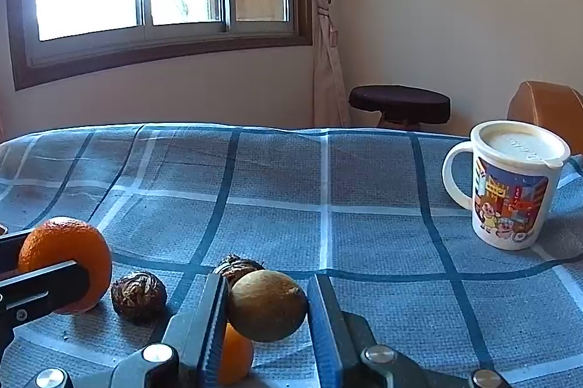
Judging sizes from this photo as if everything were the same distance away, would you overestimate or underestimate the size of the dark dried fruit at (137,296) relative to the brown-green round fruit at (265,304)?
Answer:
underestimate
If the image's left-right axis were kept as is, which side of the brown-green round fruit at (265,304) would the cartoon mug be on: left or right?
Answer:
right
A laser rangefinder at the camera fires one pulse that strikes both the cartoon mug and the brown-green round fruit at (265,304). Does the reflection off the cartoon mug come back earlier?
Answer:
no
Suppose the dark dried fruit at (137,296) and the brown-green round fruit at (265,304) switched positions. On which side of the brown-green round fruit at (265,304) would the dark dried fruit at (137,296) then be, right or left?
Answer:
right
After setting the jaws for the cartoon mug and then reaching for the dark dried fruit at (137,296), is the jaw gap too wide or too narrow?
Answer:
too wide
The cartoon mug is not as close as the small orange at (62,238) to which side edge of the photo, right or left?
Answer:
left
